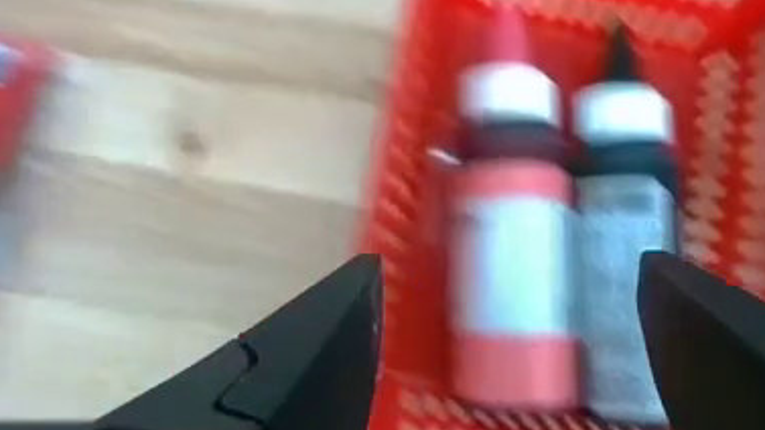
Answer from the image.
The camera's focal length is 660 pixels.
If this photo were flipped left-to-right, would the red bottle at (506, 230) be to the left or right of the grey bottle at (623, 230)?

right

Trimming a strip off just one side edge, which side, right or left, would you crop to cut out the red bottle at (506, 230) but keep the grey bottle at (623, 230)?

left

